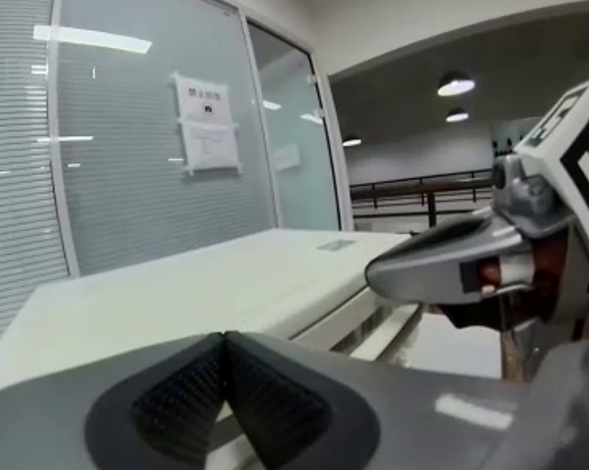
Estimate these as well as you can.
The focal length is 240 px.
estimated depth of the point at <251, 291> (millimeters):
172
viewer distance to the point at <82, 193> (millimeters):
583
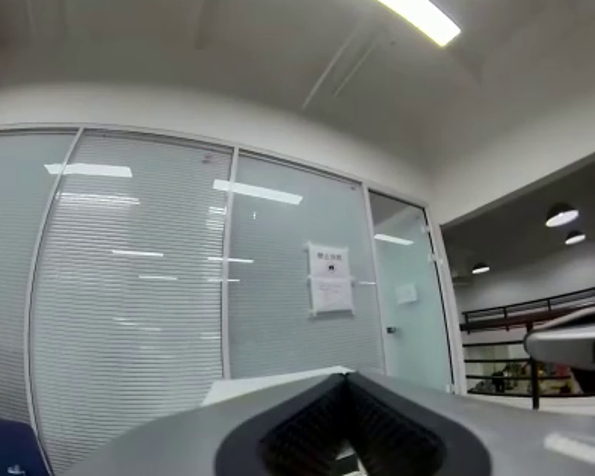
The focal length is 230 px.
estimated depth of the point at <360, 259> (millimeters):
1630
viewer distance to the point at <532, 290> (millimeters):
3629
